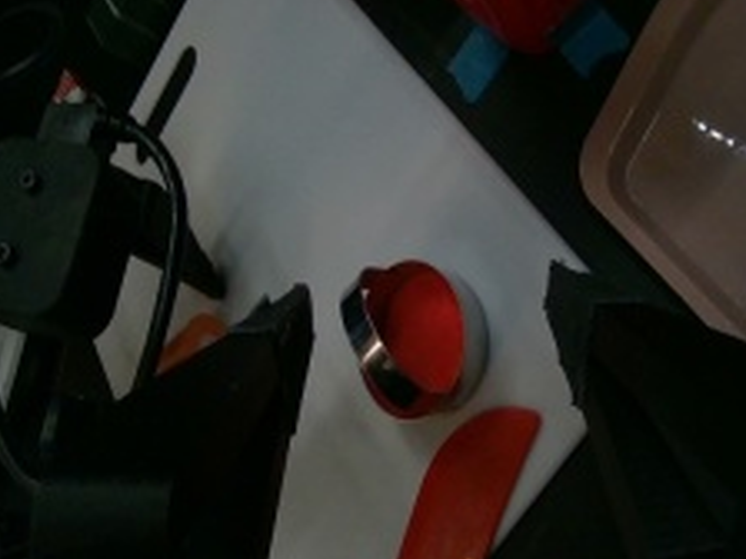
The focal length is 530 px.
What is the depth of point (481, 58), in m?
0.307
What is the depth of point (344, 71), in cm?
35.9
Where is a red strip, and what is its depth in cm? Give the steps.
Location: (461, 530)
Endpoints: (409, 516), (490, 547)
Span in pixels = √((490 − 409)² + (547 − 516)²) = 87 px
Physical span ≈ 4.5 cm
Depth = focal length × physical span ÷ span in pixels = 530 × 4.5 ÷ 87 = 27.4 cm
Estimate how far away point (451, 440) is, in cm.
27.7
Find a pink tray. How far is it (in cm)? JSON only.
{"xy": [727, 114], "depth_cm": 23.7}
